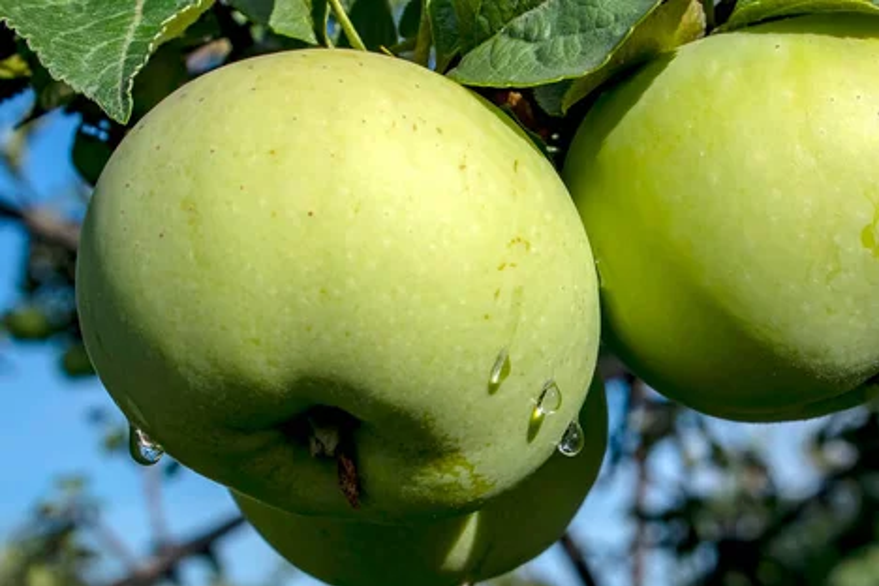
| the yellow-green apple at (x=340, y=286) z-depth (cm) | 25.5 |
| measured depth of the twig at (x=639, y=506) (cm) | 81.9 |
| the point at (x=675, y=536) vs the point at (x=307, y=166) depth delta (cm) | 54.2 |
| true distance the point at (x=307, y=166) to the yellow-green apple at (x=340, y=286) (cm) | 1.8 |
